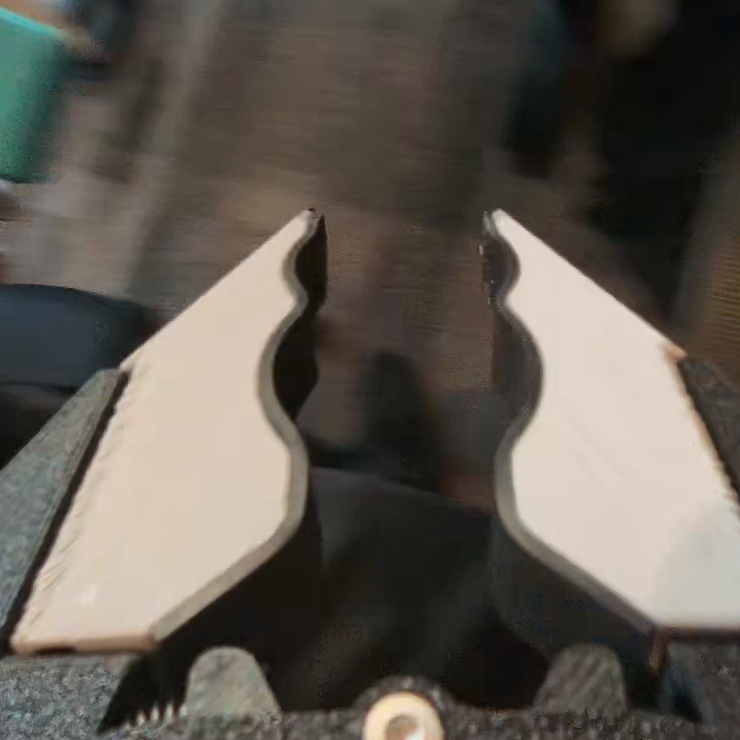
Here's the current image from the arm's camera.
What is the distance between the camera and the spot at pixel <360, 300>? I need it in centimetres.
About 114.6 centimetres.
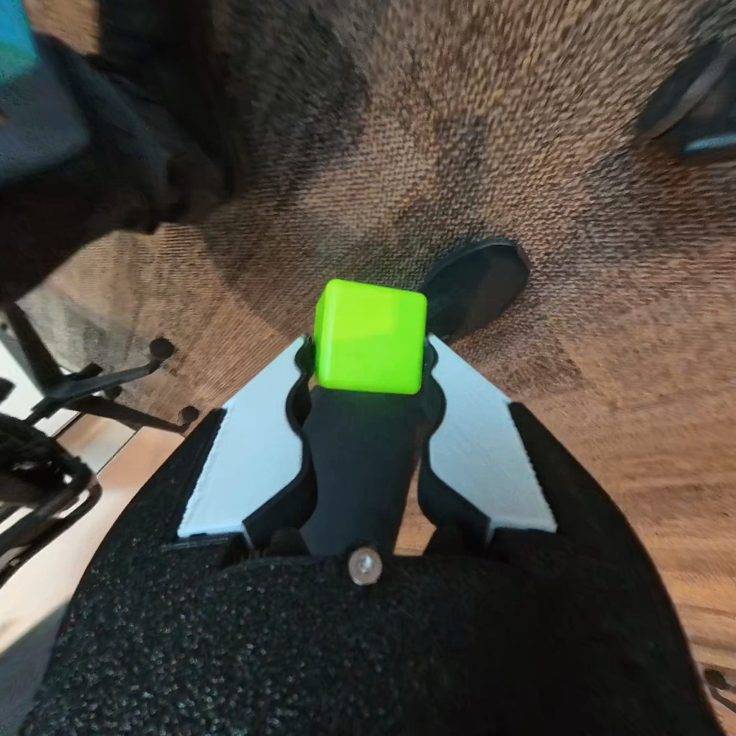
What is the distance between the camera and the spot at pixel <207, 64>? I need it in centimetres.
About 34.3 centimetres.
